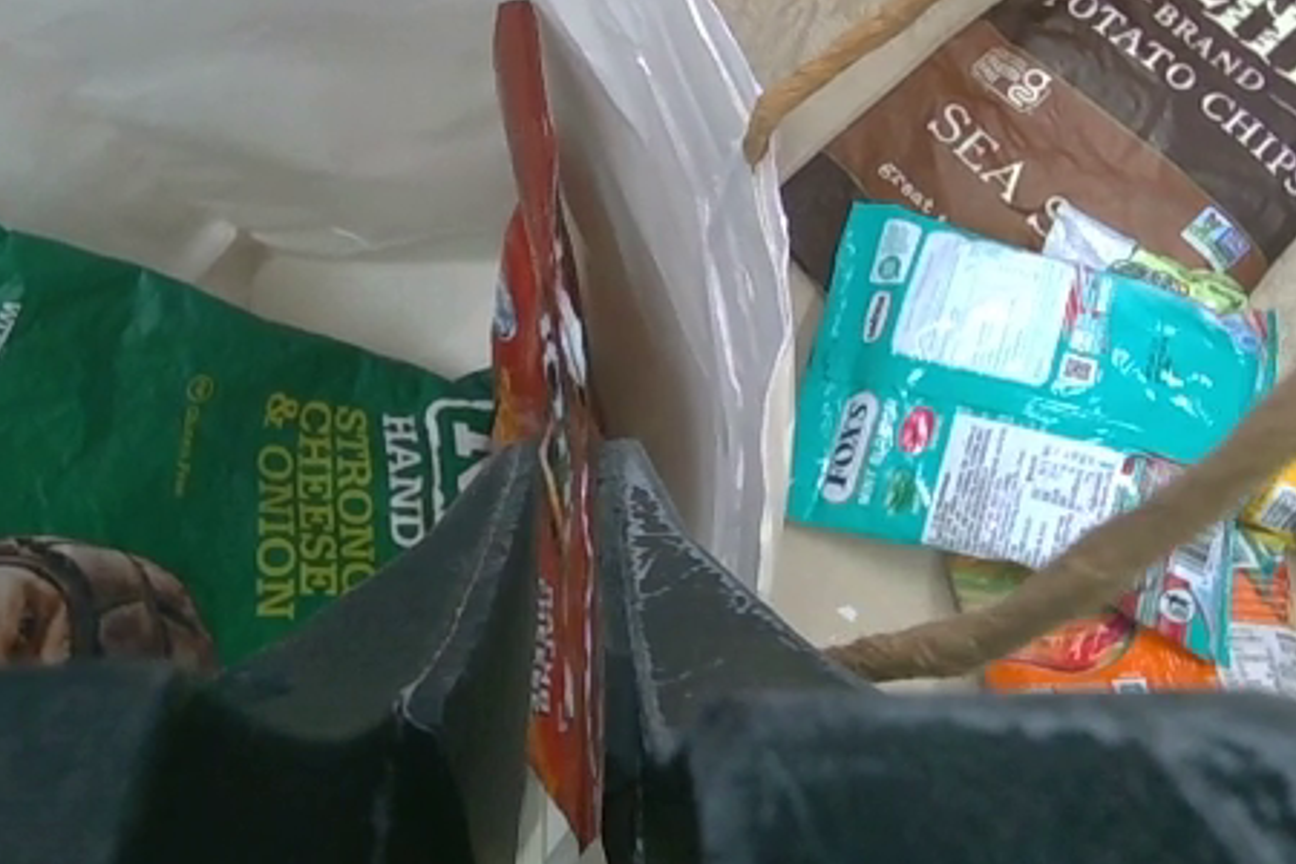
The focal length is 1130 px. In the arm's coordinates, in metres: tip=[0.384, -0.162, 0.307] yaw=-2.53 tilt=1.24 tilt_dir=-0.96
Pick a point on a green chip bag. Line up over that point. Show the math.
Green chip bag: pixel (131, 413)
Where the gripper would land: (588, 654)
Gap right in the image: about -0.140 m
Gap up in the image: about 0.060 m
Image right, in the arm's axes = (cos(yaw), sin(yaw)) = (cos(-2.53), sin(-2.53)) = (-0.819, -0.574)
Image up, in the arm's axes = (-sin(yaw), cos(yaw)) = (0.574, -0.819)
Move = gap right * image right + gap up * image up = -0.140 * (-0.819, -0.574) + 0.060 * (0.574, -0.819) = (0.149, 0.031) m
Goal = tip + move = (0.384, -0.162) + (0.149, 0.031) = (0.533, -0.131) m
Distance to move = sqrt(0.149^2 + 0.031^2) = 0.152 m
Lined up before moving (within 0.02 m)? 0.152 >= 0.02, so no
